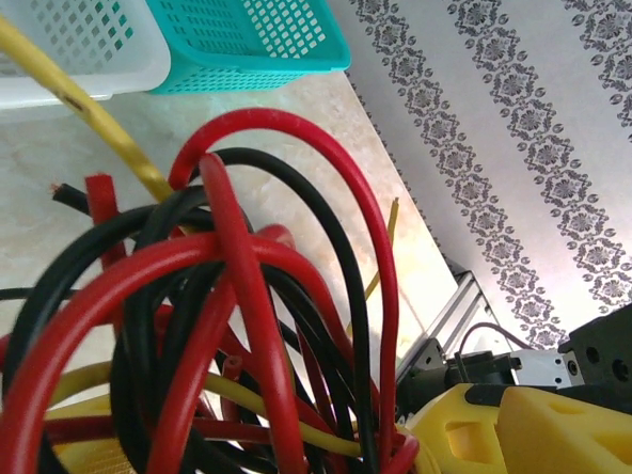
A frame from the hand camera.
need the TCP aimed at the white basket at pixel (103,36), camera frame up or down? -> Move the hand up.
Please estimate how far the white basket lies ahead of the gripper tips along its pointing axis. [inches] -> About 11.4 inches, forward only.
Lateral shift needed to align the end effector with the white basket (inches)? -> Just about 7.1 inches left.
